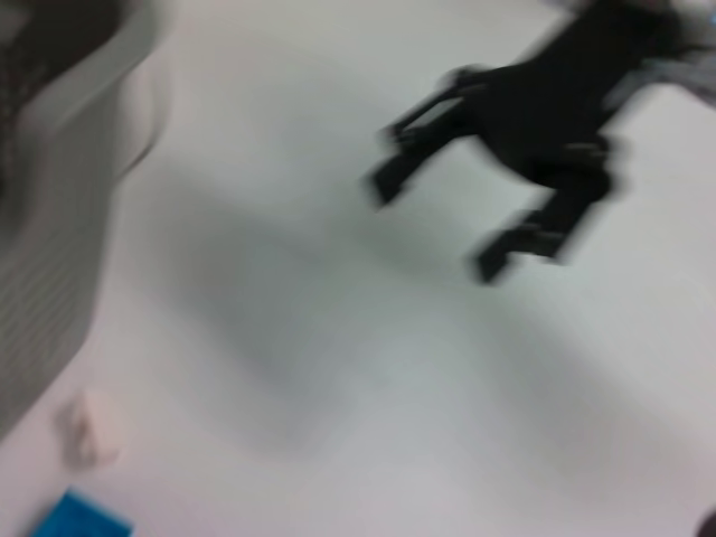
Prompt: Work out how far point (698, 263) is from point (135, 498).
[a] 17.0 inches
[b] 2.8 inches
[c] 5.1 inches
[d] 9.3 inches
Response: a

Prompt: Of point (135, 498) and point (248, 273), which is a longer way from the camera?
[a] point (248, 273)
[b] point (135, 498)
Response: a

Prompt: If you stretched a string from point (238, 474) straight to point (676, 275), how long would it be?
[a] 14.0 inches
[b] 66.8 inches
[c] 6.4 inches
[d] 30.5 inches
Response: a

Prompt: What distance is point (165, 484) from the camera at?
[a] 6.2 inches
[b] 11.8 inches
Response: b

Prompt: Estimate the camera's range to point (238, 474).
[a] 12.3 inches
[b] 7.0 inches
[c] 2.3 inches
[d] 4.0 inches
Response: a

